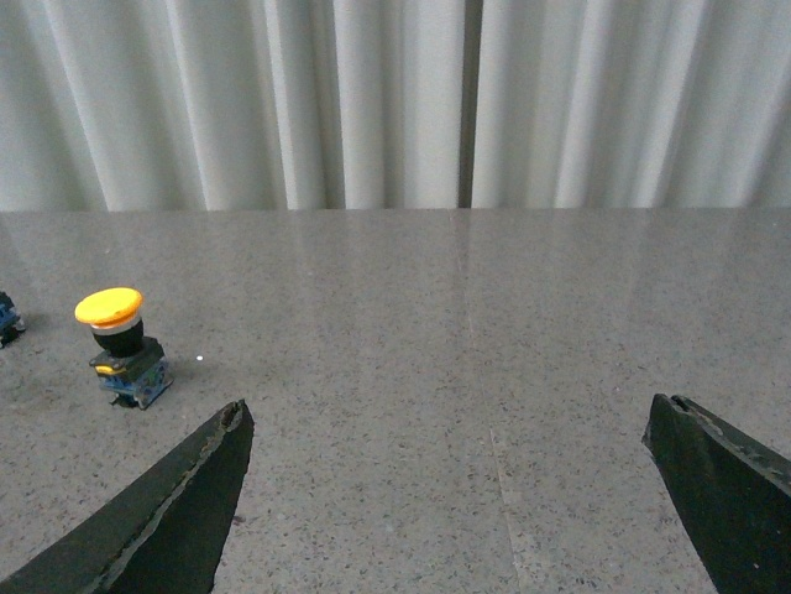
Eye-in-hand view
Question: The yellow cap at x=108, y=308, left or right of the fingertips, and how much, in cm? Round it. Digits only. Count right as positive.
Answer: -19

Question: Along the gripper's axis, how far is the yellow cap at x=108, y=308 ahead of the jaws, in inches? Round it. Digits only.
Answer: 7

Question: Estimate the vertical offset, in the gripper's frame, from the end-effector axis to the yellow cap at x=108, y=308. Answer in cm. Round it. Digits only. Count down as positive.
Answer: 9

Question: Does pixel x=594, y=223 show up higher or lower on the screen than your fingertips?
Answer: higher

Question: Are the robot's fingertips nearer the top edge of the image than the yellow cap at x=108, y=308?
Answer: no

